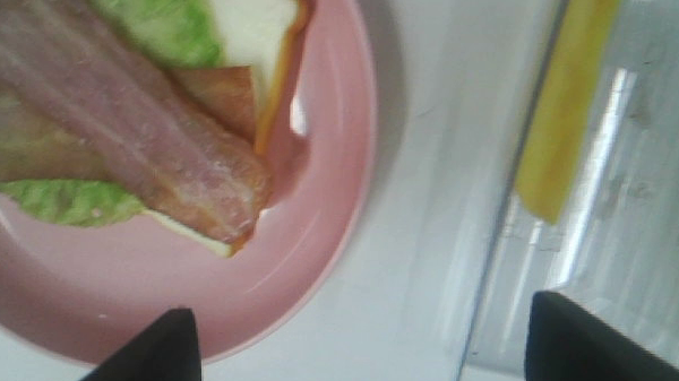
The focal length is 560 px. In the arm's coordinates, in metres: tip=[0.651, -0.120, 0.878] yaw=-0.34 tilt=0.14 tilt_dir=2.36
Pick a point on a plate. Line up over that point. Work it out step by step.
Plate: at (74, 288)
Spot straight below the gripper: (384, 173)
Error right in the image ≈ -0.141 m
Error up in the image ≈ -0.056 m
Image right, in the arm's axes = (cos(yaw), sin(yaw)) = (cos(-0.34), sin(-0.34)) = (0.943, -0.333)
Image up, in the arm's axes = (-sin(yaw), cos(yaw)) = (0.333, 0.943)
Move = error right · image right + error up · image up = -0.141 · (0.943, -0.333) + (-0.056) · (0.333, 0.943) = (-0.152, -0.006) m
New position = tip + move = (0.651, -0.120) + (-0.152, -0.006) = (0.499, -0.126) m
Distance to move = √((-0.152)² + (-0.006)²) = 0.152 m
Lined up to begin with (within 0.02 m)? 0.152 ≥ 0.02, so no
